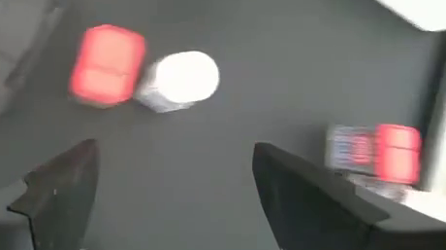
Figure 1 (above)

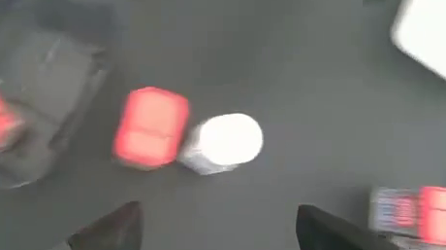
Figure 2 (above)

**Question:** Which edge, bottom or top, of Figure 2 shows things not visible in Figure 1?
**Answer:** top

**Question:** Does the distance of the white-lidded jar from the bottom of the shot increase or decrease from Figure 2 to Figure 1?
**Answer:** increase

